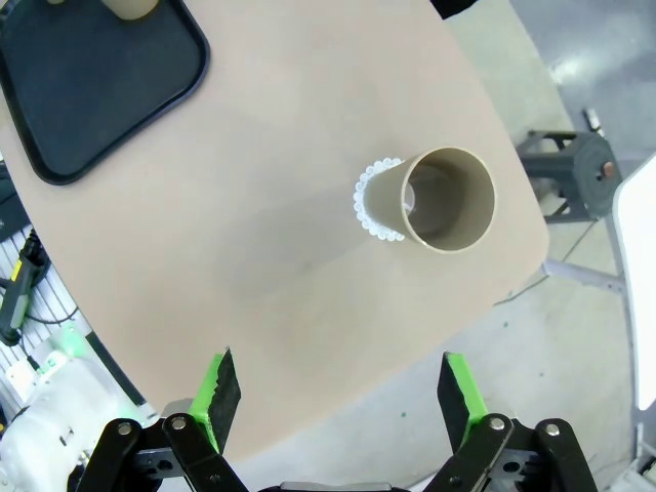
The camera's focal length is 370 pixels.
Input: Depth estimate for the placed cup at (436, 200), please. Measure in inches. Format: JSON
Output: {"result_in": 15.4}
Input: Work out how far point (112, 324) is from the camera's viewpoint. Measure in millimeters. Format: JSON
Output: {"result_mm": 402}
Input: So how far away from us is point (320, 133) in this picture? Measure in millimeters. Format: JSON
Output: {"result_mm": 410}
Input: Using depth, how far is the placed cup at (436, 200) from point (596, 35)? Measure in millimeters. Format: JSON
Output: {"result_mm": 2017}
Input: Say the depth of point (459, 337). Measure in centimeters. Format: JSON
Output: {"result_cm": 148.7}
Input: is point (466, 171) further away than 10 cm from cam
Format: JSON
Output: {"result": true}
